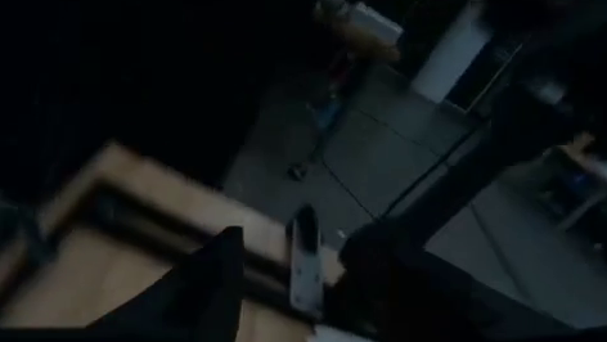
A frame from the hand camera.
Check whether the point at column 323, row 185 lies at a greater depth than the point at column 437, row 278.
Answer: yep
Check whether the point at column 475, row 68 lies at a greater depth than the point at column 432, row 225.
Answer: yep
depth of the point at column 490, row 269
(Unit: cm) A rough figure will do. Number only.
Answer: 262
What's the depth of the point at column 516, row 274 in this frame? (Unit: cm) A rough figure will do. Number only.
Answer: 273
